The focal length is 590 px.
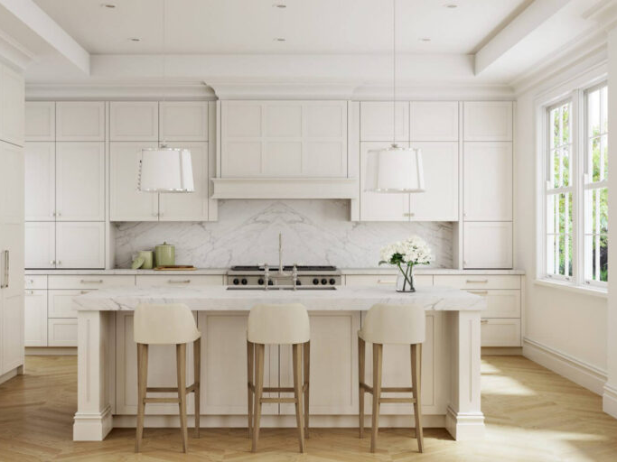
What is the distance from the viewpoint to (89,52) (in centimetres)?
580

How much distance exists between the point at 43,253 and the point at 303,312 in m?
3.89

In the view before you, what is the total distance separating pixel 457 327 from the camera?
3871 mm

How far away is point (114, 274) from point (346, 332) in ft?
10.3

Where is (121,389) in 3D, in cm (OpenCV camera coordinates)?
(-126, 106, 392)

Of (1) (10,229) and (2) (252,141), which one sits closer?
(1) (10,229)

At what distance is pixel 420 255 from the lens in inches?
154

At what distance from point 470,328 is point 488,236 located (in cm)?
286

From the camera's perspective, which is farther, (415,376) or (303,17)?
(303,17)

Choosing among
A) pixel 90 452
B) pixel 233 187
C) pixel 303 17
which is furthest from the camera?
pixel 233 187

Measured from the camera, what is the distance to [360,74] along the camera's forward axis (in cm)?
608

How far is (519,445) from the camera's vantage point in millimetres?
3712

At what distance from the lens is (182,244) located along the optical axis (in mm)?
6644

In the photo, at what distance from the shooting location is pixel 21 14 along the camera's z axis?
424 cm

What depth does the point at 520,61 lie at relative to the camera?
5570mm

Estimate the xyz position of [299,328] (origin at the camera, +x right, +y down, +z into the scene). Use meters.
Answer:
(-0.06, 0.58, 3.54)

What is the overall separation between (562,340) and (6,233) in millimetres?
5040

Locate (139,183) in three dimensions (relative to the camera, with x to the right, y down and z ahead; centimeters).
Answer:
(-105, -30, 365)

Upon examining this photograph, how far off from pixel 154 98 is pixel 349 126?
2116 mm

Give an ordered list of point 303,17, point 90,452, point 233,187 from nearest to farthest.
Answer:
1. point 90,452
2. point 303,17
3. point 233,187

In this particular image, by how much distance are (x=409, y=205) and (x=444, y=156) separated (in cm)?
65

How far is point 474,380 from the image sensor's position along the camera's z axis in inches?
151

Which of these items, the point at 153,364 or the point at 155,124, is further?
the point at 155,124
